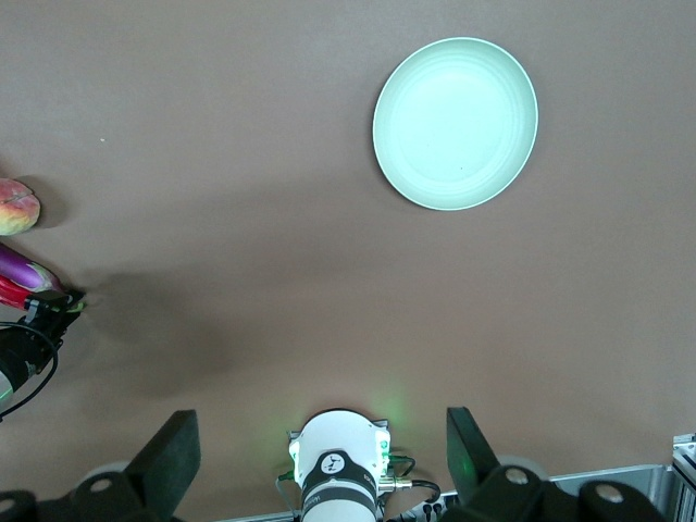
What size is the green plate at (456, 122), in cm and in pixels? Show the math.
Actual size ≈ 22.3 cm
Opposite edges: (455, 38), (455, 210)
Apparent size = 210 − 38 = 172 px
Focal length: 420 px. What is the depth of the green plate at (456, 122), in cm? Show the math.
Depth = focal length × actual size ÷ apparent size = 420 × 22.3 ÷ 172 = 54.5 cm
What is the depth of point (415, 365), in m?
0.723
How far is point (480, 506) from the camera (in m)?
0.091
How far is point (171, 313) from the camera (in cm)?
68.2
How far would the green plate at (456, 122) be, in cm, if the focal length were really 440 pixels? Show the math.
Depth = focal length × actual size ÷ apparent size = 440 × 22.3 ÷ 172 = 57.0 cm
